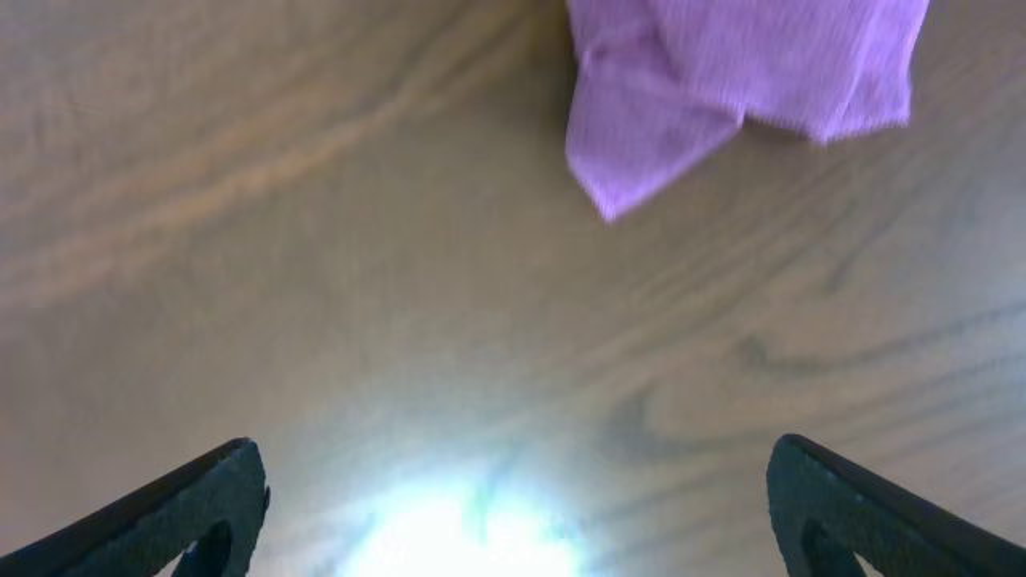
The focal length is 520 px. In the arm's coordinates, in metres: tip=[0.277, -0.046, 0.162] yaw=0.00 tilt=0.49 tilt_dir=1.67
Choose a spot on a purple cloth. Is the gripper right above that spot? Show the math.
Purple cloth: at (696, 64)
Going straight down, the gripper lands at: (528, 372)
Gap right in the image ≈ 0.081 m
Gap up in the image ≈ 0.151 m
Image right, in the arm's axes = (cos(yaw), sin(yaw)) = (cos(0.00), sin(0.00)) = (1.000, 0.000)
Image up, in the arm's axes = (-sin(yaw), cos(yaw)) = (0.000, 1.000)
Move = gap right × image right + gap up × image up = 0.081 × (1.000, 0.000) + 0.151 × (0.000, 1.000) = (0.081, 0.151) m
New position = tip + move = (0.277, -0.046) + (0.081, 0.151) = (0.358, 0.105) m
Distance to move = √(0.081² + 0.151²) = 0.171 m
Lined up (within 0.02 m)? 0.171 ≥ 0.02, so no
